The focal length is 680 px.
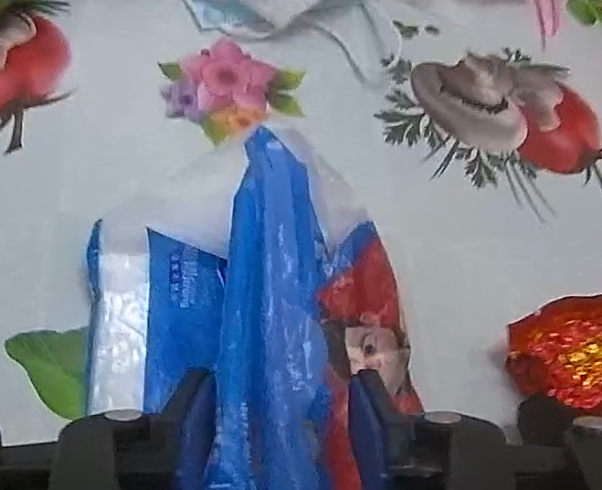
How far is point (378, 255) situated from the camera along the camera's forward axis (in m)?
0.213

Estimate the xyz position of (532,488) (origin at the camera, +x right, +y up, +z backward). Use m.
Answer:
(0.035, -0.037, -0.096)

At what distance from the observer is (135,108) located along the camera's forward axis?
249mm

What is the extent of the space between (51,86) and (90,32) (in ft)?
0.114

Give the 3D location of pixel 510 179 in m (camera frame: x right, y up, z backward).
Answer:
(0.089, 0.028, -0.282)

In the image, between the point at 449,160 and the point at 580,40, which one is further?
the point at 580,40

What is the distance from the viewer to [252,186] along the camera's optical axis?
6.94 inches

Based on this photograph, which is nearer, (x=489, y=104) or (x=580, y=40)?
(x=489, y=104)

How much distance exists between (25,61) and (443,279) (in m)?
0.180

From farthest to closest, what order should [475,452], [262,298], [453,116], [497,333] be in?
[453,116] > [497,333] > [262,298] > [475,452]

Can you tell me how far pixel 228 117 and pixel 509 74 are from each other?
0.147m

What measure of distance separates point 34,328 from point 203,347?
61 mm

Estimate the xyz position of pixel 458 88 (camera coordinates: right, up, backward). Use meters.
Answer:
(0.072, 0.071, -0.302)

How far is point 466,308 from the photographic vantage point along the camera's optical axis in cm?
24.3

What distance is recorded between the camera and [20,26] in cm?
25.5

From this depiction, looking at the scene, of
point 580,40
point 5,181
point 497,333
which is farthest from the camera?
point 580,40

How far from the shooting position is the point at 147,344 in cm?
17.3

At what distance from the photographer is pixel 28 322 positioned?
0.198 m

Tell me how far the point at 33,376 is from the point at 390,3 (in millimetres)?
237

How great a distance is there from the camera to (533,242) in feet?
0.875

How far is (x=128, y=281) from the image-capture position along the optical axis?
18.1 cm

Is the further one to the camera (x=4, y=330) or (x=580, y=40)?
(x=580, y=40)

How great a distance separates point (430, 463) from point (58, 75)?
0.683ft
